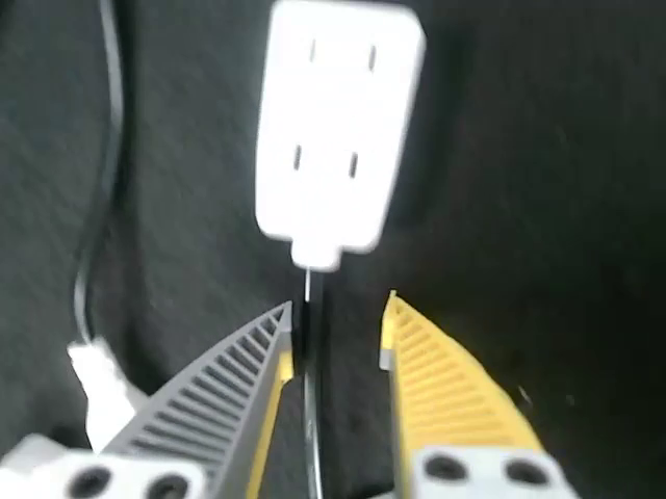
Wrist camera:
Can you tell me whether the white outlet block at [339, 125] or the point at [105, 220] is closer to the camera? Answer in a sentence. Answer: For the white outlet block at [339, 125] versus the point at [105, 220], closer to the camera is the white outlet block at [339, 125].
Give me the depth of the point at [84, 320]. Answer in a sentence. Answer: From the look of it, the point at [84, 320] is 12.3 cm from the camera.
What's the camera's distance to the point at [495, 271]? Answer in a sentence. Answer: The z-distance from the camera to the point at [495, 271] is 11.5 cm.
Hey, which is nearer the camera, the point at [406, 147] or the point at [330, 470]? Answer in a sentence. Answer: Of the point at [406, 147] and the point at [330, 470], the one in front from the camera's view is the point at [406, 147].
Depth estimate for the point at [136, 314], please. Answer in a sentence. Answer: The camera sees the point at [136, 314] at a depth of 12.8 cm.
